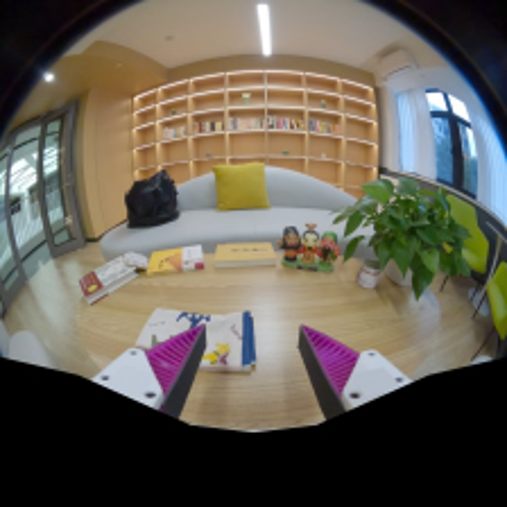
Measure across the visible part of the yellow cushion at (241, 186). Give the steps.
True size ~ 34.4 cm
Edge pixels: (217, 188), (262, 185)
Size in pixels = sqrt((262 - 217)**2 + (188 - 185)**2) = 45 px
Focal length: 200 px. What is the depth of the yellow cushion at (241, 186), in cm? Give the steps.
Depth = focal length * true size / size in pixels = 200 * 34.4 / 45 = 152.9 cm
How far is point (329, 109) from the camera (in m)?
2.223
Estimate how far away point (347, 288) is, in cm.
53.3
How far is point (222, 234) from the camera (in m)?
1.050
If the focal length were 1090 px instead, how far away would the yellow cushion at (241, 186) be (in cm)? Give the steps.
Depth = focal length * true size / size in pixels = 1090 * 34.4 / 45 = 833.2 cm
